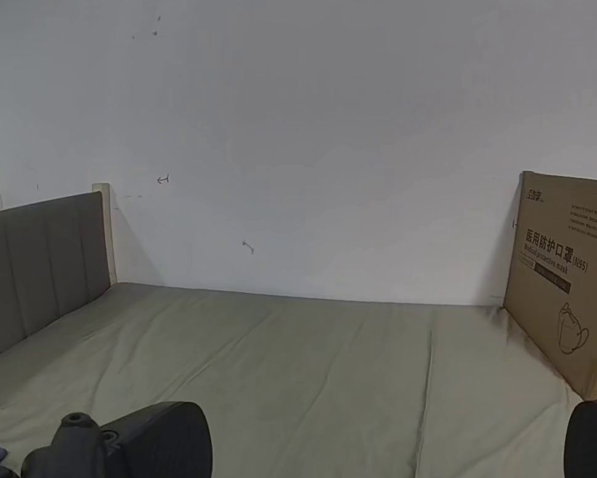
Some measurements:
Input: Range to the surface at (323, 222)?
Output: 1.165m
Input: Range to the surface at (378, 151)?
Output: 1.088m
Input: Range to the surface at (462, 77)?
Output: 0.983m
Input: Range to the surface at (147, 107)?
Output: 1.190m
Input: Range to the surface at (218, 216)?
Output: 1.222m
